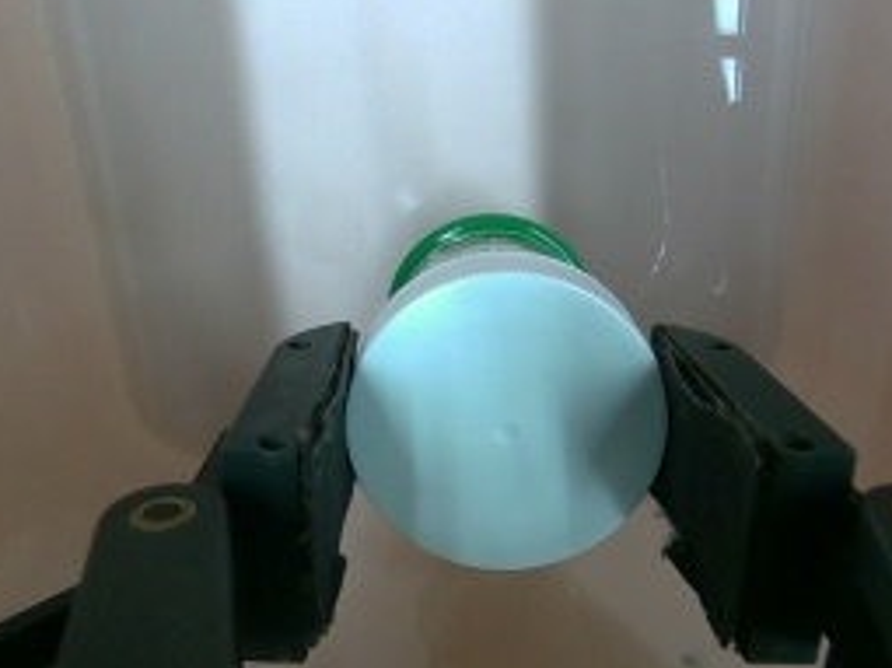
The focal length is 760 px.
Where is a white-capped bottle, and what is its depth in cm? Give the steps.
Pixel: (501, 417)
Endpoints: (386, 515), (611, 290)
Apparent size = sqrt((611 - 386)**2 + (515 - 290)**2) = 318 px
Actual size ~ 3.7 cm
Depth = focal length * actual size / apparent size = 760 * 3.7 / 318 = 8.8 cm
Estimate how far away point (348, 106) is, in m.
0.148
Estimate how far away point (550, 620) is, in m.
0.192
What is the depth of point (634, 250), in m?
0.161
